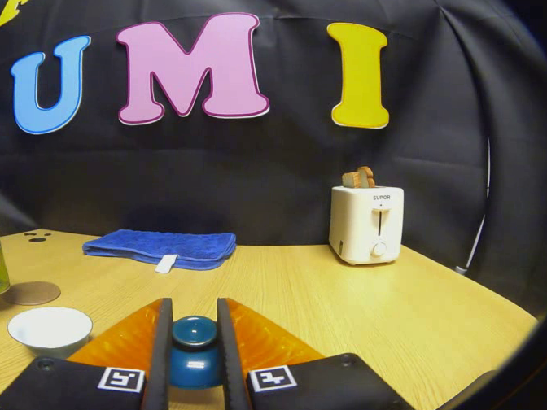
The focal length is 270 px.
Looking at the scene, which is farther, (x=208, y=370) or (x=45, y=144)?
(x=45, y=144)

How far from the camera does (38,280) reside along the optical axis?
0.31 m

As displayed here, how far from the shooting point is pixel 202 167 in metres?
0.60

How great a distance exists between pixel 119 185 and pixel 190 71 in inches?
15.07

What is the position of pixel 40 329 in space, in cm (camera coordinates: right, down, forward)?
(-19.5, 14.0, 14.0)

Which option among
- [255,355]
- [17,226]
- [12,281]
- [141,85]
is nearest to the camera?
[255,355]

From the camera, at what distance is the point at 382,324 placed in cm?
26.5

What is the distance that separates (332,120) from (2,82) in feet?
3.45

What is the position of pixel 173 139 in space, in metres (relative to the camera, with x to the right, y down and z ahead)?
(-0.232, -0.178, 0.568)

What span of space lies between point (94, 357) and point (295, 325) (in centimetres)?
25.5

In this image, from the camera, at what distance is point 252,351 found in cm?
9.2

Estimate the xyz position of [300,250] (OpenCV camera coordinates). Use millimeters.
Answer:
(70, 123, 630)

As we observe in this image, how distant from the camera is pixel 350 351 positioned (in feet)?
0.73

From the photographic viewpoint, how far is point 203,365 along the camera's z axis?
9.2 centimetres

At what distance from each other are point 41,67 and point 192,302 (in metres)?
0.85

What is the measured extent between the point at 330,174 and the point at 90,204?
653mm

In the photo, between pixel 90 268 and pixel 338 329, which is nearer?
pixel 338 329

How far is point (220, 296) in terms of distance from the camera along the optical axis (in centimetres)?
36.8

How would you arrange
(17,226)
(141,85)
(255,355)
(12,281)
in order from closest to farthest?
(255,355) < (12,281) < (141,85) < (17,226)

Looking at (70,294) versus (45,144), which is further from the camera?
(45,144)

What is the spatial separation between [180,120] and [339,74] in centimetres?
40.0

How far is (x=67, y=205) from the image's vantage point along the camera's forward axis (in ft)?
1.95

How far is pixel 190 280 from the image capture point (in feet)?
1.41
